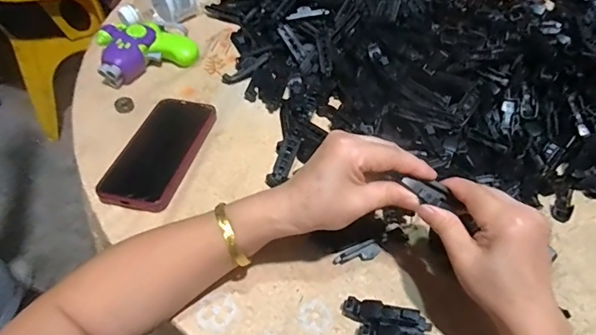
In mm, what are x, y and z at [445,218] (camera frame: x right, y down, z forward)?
(115, 39, 319)

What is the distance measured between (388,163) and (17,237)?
1255 mm

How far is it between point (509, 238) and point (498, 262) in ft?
0.060

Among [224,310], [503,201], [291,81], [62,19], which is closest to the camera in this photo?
[503,201]

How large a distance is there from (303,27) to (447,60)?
0.216 metres

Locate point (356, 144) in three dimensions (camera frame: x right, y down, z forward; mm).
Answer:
(44, -17, 306)

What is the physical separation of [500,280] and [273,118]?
1.107 ft

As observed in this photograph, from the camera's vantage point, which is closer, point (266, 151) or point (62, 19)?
point (266, 151)

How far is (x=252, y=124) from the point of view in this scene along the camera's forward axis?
527 millimetres

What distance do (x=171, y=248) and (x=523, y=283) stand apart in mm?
258

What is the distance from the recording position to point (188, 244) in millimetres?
336

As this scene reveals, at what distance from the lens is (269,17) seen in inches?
23.46

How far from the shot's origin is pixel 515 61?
492 mm

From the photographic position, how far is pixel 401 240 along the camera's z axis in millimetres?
415

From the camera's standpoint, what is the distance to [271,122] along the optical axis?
1.739ft

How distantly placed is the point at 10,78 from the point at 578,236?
1883 millimetres

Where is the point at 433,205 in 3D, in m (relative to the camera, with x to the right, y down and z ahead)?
(0.108, 0.030, 0.327)

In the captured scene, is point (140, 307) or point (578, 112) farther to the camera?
point (578, 112)

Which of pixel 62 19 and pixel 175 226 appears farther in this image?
pixel 62 19

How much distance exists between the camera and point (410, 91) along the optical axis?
1.519ft

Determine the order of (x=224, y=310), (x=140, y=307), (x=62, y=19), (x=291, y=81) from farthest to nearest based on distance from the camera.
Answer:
(x=62, y=19) → (x=291, y=81) → (x=224, y=310) → (x=140, y=307)

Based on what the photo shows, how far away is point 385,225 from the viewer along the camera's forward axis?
43.2 cm

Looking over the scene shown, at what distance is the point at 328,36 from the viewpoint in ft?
1.889
